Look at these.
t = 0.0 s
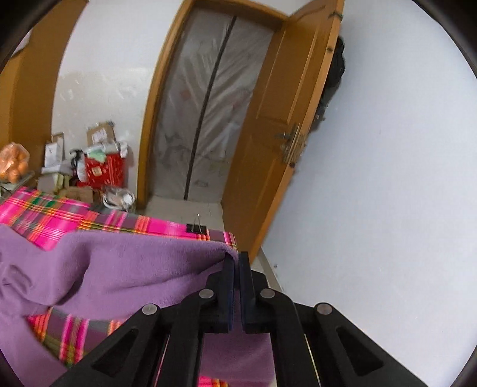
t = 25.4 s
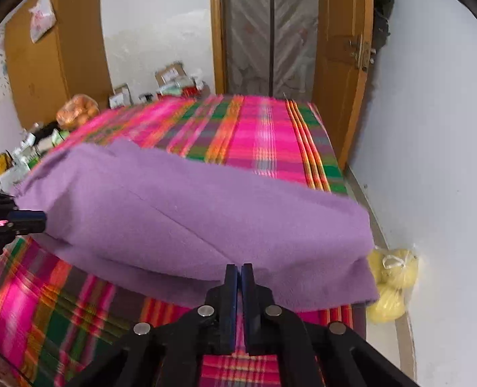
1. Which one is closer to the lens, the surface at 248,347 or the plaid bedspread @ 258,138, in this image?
The surface at 248,347.
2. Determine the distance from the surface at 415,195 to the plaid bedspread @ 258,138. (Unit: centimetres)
Approximately 80.1 cm.
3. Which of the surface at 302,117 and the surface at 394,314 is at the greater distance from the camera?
The surface at 394,314.
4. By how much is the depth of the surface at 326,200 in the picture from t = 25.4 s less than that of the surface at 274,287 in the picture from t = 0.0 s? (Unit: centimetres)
96.7 cm.
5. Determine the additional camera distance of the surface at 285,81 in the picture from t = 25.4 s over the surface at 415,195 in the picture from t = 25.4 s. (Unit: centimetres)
Approximately 100.1 cm.
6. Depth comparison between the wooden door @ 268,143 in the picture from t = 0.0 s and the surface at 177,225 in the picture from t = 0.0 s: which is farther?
The wooden door @ 268,143 in the picture from t = 0.0 s.
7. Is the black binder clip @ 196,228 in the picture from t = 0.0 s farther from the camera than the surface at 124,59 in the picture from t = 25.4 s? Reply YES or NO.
NO.
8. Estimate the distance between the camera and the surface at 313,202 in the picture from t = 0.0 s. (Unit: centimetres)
Approximately 92.4 cm.
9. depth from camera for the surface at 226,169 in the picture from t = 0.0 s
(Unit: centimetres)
Approximately 180.0 cm.
